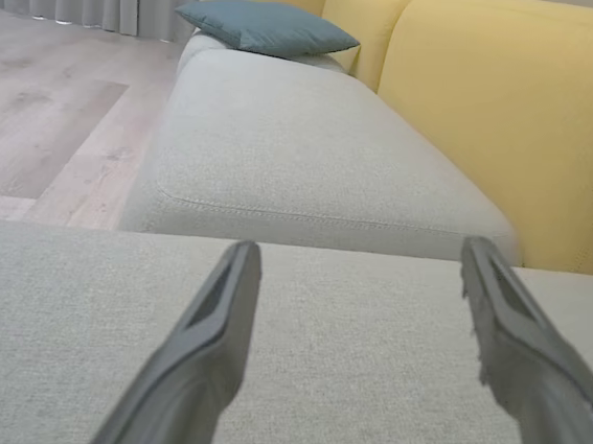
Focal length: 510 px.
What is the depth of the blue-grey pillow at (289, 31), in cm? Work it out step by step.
Actual span ~ 64.8 cm
Edge pixels: (178, 13), (359, 43)
Apparent span = sqrt((359 - 178)**2 + (43 - 13)**2) = 183 px
Depth = focal length * actual span / apparent span = 510 * 64.8 / 183 = 180.6 cm
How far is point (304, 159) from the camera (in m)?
0.75
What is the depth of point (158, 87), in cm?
234.1
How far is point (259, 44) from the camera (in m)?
1.60
